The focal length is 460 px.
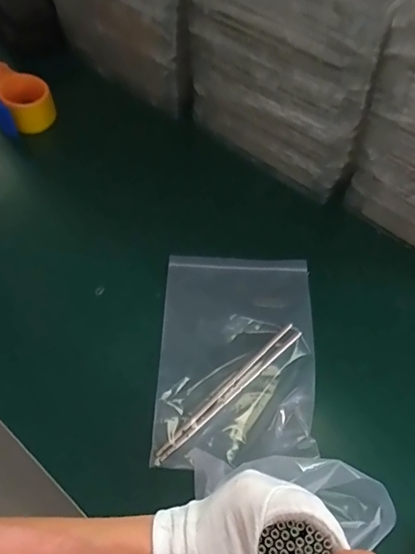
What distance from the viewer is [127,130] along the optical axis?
0.921 m

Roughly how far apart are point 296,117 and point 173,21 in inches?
8.39

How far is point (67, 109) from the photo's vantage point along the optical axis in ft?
2.922

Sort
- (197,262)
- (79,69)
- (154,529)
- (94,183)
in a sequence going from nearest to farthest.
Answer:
1. (154,529)
2. (197,262)
3. (79,69)
4. (94,183)

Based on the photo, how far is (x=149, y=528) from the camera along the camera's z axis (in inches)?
11.48

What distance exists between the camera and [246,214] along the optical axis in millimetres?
873

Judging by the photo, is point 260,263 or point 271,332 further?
point 260,263

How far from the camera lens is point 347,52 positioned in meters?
0.528

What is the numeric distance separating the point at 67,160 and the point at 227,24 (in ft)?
1.512

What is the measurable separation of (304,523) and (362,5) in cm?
50.2

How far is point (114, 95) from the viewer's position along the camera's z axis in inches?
34.80

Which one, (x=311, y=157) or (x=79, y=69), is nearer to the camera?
(x=311, y=157)

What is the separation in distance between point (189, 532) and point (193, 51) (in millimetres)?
637

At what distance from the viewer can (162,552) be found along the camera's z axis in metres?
0.273

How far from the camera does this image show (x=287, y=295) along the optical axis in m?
0.633

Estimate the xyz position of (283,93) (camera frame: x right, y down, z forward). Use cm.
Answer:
(10.0, -23.7, 62.8)

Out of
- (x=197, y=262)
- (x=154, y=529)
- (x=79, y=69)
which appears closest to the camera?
(x=154, y=529)

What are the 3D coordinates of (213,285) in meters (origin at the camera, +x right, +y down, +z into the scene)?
(0.008, 0.015, 0.643)

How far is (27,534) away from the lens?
0.278 m

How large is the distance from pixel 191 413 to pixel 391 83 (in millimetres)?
439

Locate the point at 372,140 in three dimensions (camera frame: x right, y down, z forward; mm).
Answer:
(208, -169, 599)

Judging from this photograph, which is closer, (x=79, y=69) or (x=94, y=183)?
(x=79, y=69)

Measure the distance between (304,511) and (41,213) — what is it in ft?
2.888
